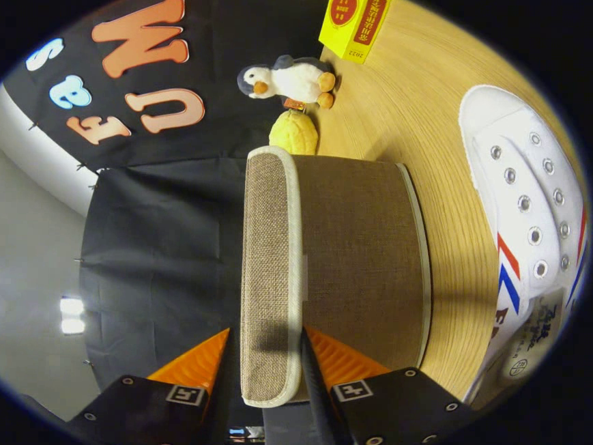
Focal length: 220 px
* **the table located at (434, 120) camera distance:** 7 in
* **the storage box located at (358, 256) camera distance:** 7 in
* **the spot at (401, 245) camera distance:** 8 in
* **the spot at (139, 337) camera distance:** 30 in
* **the spot at (164, 263) camera distance:** 36 in
* **the spot at (215, 131) camera distance:** 34 in
* **estimated depth of the spot at (430, 362):** 6 in
* **measured distance the table located at (434, 120) to the spot at (303, 140):** 14 in
